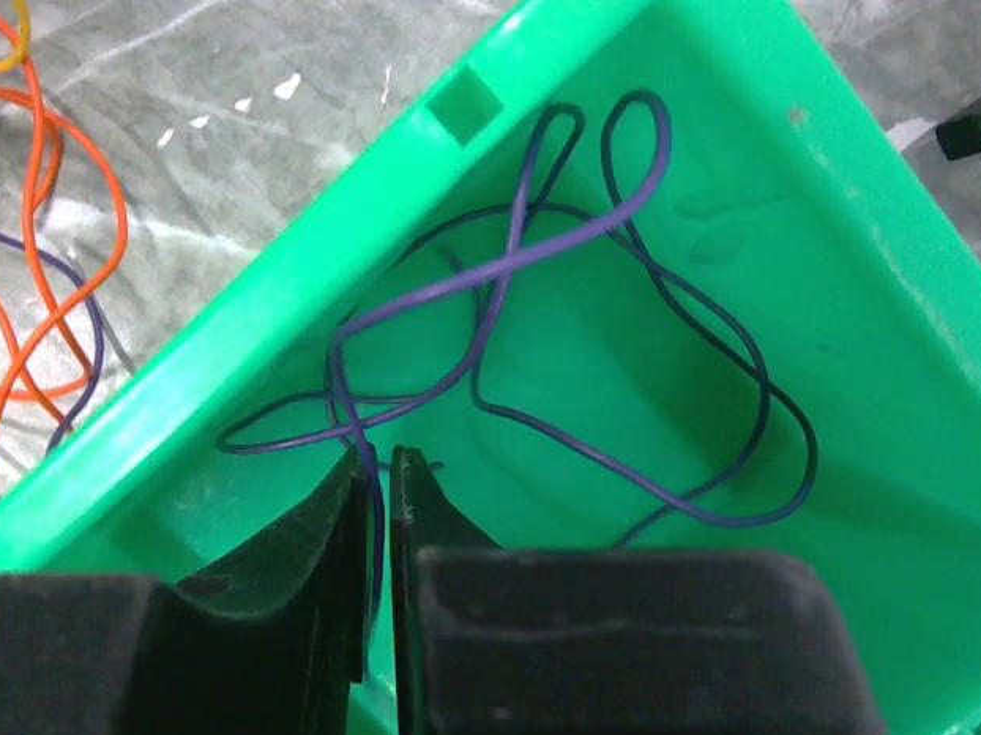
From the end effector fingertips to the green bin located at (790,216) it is 0.09 m.
